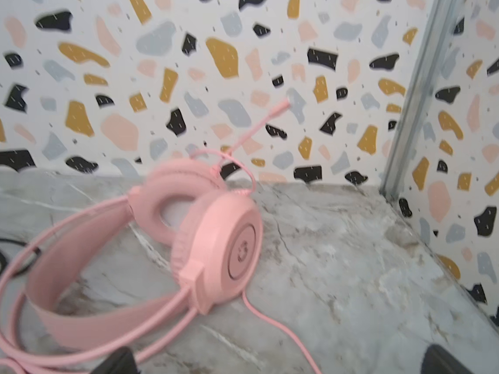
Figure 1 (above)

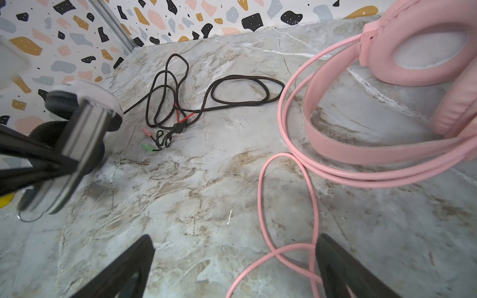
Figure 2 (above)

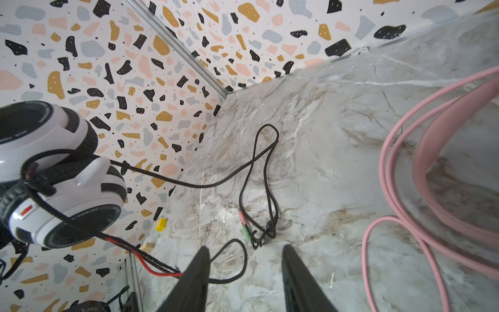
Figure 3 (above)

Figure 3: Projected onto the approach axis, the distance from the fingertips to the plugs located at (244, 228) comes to 18 cm.
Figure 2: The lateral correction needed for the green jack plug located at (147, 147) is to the left.
